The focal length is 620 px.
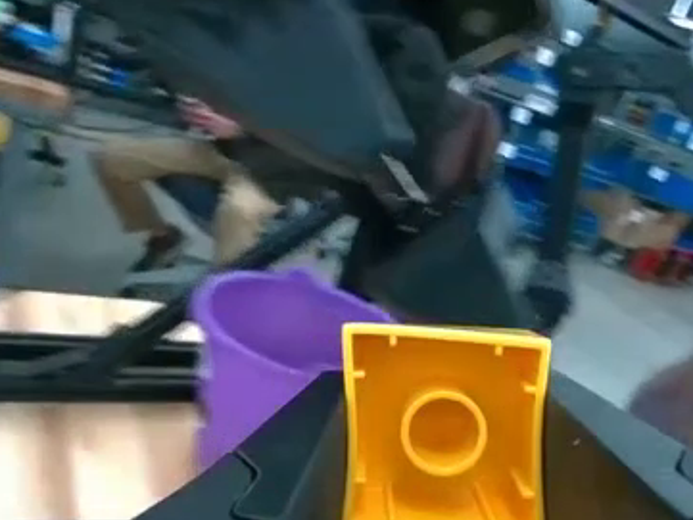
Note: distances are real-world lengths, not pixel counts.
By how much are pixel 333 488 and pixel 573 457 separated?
3.2 centimetres

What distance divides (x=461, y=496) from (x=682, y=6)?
19.960ft

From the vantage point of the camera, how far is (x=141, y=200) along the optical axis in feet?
8.195

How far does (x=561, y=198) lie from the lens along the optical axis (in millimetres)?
683

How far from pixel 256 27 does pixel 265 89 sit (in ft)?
0.055

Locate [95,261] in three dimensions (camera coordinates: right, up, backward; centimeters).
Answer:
(-102.7, -1.2, -261.6)

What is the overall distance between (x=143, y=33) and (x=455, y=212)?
114 millimetres

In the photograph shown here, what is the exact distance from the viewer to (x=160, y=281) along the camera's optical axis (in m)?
2.576

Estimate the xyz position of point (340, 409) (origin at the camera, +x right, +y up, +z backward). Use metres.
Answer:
(-0.001, -0.022, -0.089)

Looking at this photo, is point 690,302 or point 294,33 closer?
point 294,33

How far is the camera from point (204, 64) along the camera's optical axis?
13.7cm

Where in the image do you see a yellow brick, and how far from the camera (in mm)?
[444,430], 100 mm

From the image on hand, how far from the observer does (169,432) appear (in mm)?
505

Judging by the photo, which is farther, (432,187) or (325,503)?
(432,187)

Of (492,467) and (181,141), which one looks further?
(181,141)

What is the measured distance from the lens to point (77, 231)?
112.14 inches

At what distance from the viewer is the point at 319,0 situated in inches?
5.20

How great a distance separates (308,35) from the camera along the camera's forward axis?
130 mm
